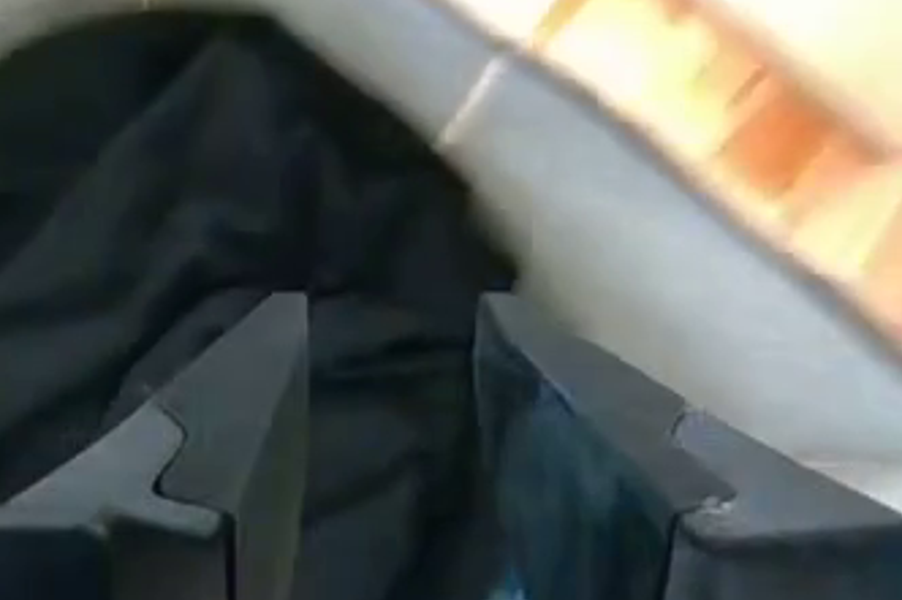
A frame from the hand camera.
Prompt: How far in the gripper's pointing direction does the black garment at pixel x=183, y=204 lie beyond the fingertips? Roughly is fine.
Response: Around 5 in forward.

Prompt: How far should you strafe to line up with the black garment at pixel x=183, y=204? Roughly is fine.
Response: Best guess: 2 in to the left.

